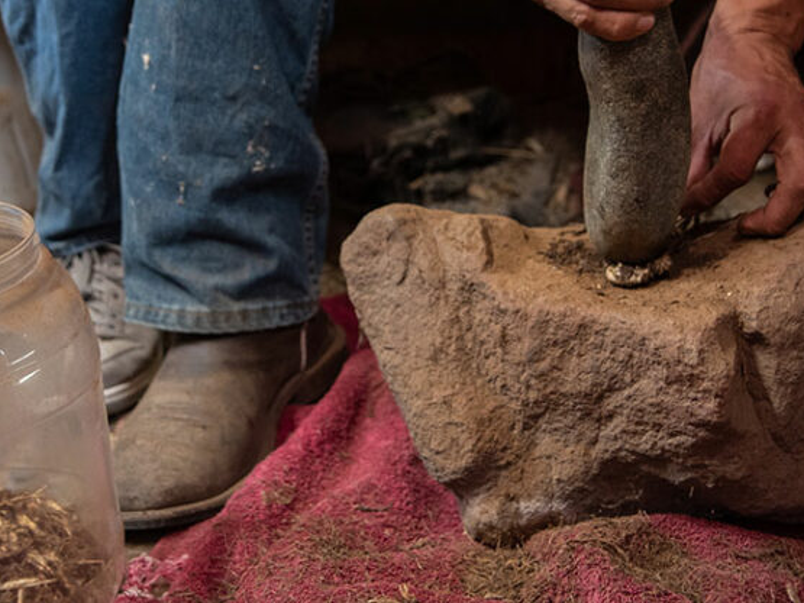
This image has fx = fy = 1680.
Checking: how far is the work boot at [216, 418] from my camera right now (inches)? Digits only.
40.8
